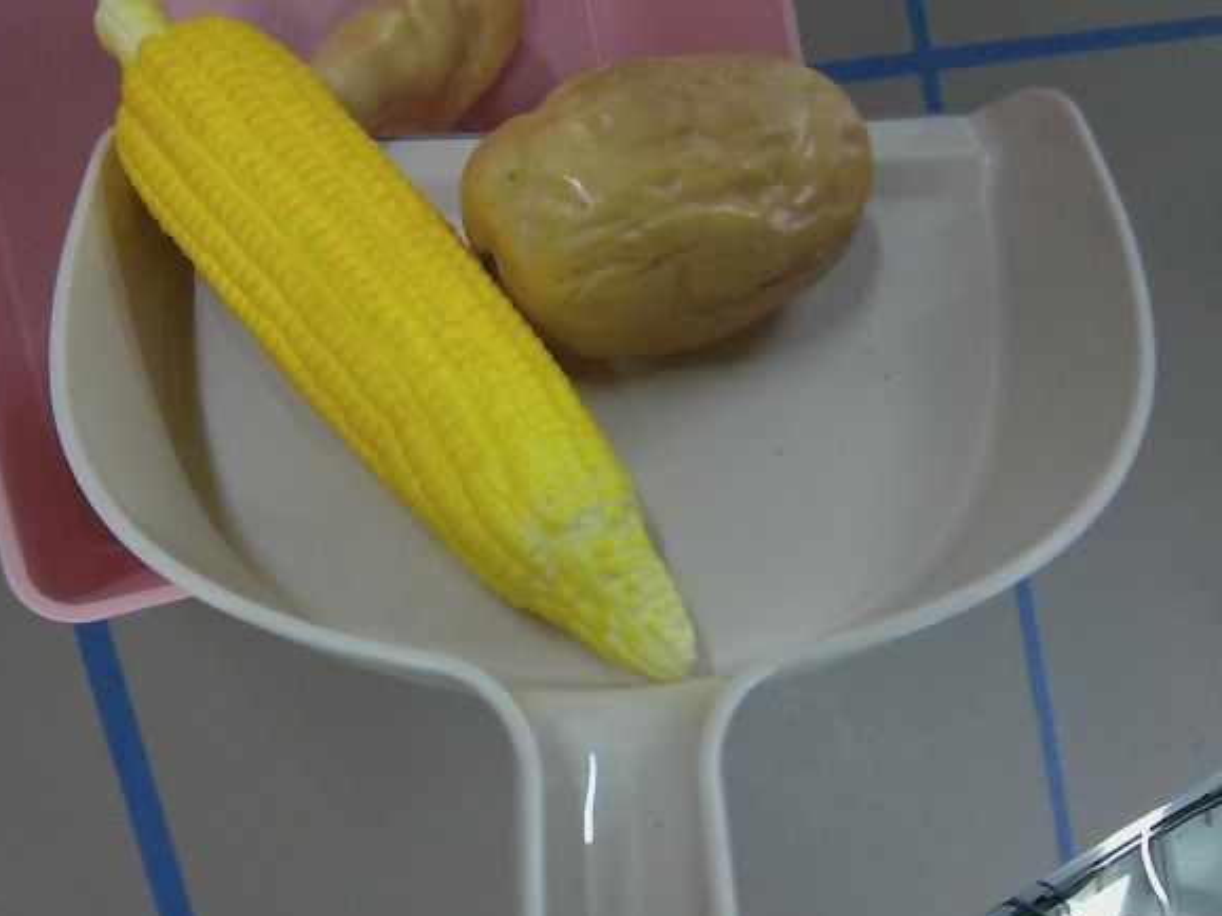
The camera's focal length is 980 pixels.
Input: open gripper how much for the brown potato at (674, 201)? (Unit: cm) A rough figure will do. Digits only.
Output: 8
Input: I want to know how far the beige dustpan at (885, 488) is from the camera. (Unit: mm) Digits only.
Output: 207
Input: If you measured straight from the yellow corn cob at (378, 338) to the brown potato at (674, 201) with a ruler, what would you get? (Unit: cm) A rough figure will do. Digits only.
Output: 7
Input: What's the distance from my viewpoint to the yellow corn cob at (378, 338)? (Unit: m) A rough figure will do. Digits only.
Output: 0.19
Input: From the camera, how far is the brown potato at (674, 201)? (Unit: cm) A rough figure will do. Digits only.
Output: 20
